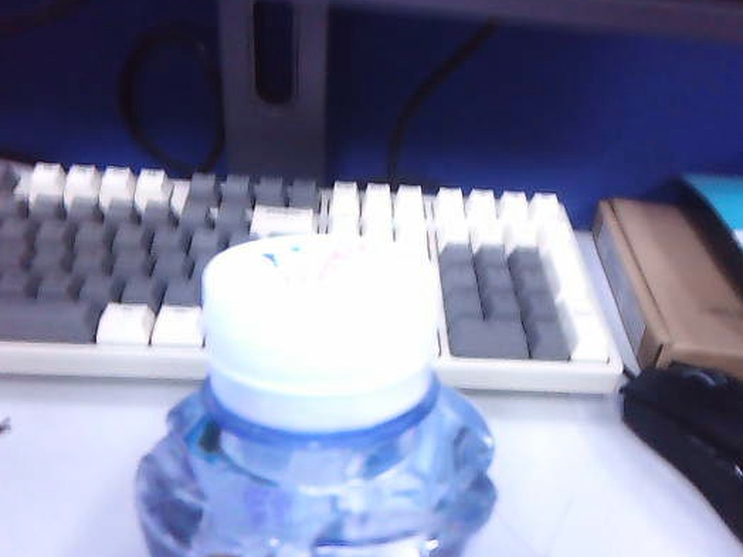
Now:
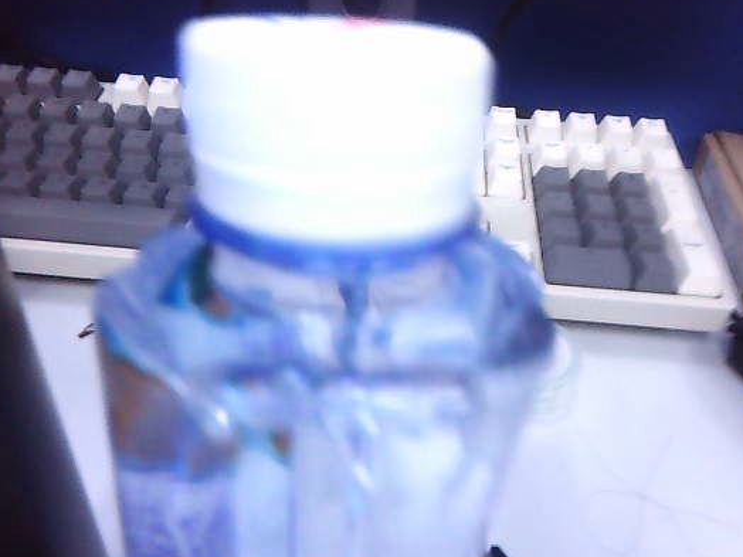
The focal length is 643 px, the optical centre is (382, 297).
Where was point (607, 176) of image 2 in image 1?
[505, 251]
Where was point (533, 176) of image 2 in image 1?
[439, 253]
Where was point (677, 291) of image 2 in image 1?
[569, 358]
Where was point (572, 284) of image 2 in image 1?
[475, 355]
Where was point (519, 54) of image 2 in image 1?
[426, 135]
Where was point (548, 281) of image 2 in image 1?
[454, 355]
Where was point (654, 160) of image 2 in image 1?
[547, 234]
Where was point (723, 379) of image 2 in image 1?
[620, 436]
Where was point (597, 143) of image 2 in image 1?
[496, 220]
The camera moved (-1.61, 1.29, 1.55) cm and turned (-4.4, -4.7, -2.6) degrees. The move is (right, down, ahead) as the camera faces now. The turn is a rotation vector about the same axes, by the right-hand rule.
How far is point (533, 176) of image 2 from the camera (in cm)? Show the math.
Match in image 1: (439, 253)
Lens distortion: small
Without the rotation = (439, 253) rotated by (4.4, 4.7, 2.6) degrees = (496, 206)
Parallax in x = 496 − 533 = -37 px
Pixels from centre = 496 − 382 = 114 px
Depth = (focal length × move right − pixels from centre × move ahead) / parallax = (643 × (-1.61) − 114 × 1.55) / (-37) = (-1035.23 − 176.7) / (-37) = -1211.93 / (-37) = 32.8 cm
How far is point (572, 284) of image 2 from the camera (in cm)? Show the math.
Match in image 1: (475, 355)
Lens distortion: small
Without the rotation = (475, 355) rotated by (4.4, 4.7, 2.6) degrees = (527, 311)
Parallax in x = 527 − 572 = -45 px
Pixels from centre = 527 − 382 = 145 px
Depth = (focal length × move right − pixels from centre × move ahead) / parallax = (643 × (-1.61) − 145 × 1.55) / (-45) = (-1035.23 − 224.75) / (-45) = -1259.98 / (-45) = 28.0 cm
